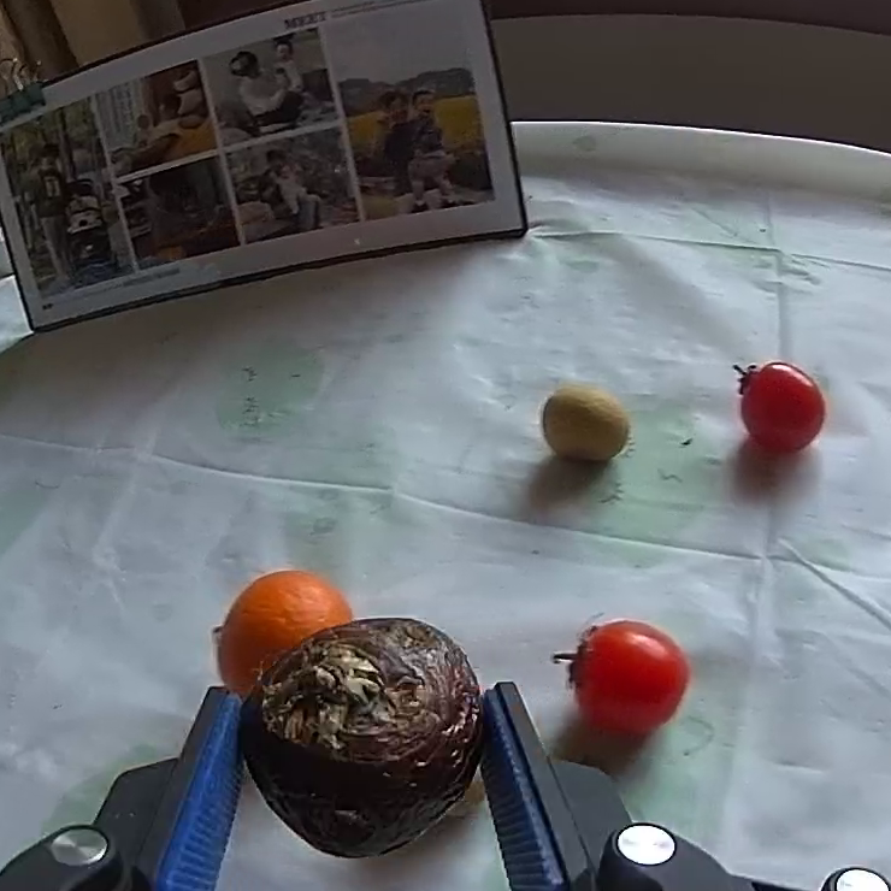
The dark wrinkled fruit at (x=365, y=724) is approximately 3.8cm in width.
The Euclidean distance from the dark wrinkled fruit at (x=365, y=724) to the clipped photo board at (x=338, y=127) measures 32.2cm.
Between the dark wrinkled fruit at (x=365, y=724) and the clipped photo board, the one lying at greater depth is the clipped photo board.
